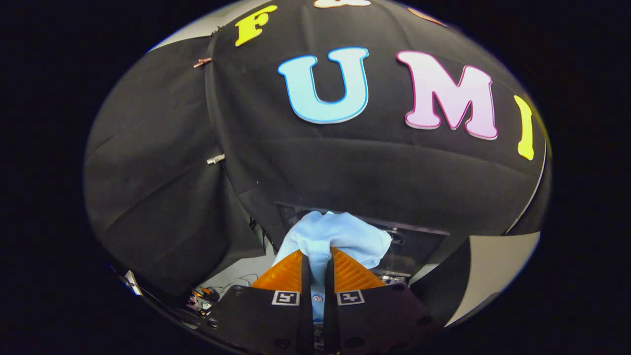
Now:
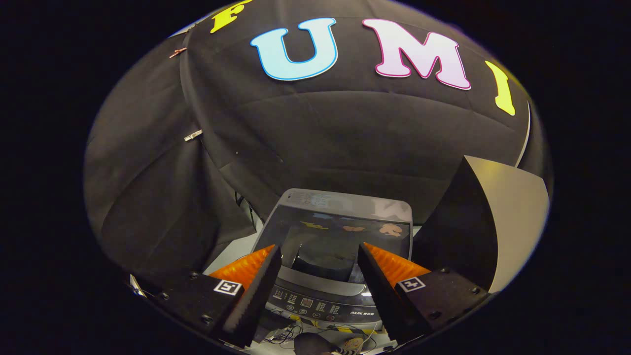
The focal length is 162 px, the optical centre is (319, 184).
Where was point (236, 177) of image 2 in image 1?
[254, 204]
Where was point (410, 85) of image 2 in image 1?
[438, 137]
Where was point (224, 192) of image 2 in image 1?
[239, 215]
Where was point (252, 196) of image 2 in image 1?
[266, 224]
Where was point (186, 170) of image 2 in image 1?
[205, 191]
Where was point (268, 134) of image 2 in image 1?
[290, 172]
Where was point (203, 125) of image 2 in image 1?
[227, 151]
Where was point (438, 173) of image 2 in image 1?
[448, 224]
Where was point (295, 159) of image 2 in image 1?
[314, 199]
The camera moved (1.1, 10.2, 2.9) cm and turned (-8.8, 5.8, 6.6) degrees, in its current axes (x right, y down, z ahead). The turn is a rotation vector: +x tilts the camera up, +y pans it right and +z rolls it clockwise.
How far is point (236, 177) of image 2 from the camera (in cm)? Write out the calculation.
Match in image 1: (254, 204)
Lens distortion: too large to triangulate
Estimated depth ≈ 90.1 cm
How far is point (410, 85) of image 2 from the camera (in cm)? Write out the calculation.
Match in image 1: (438, 137)
Lens distortion: too large to triangulate
Estimated depth ≈ 36.0 cm
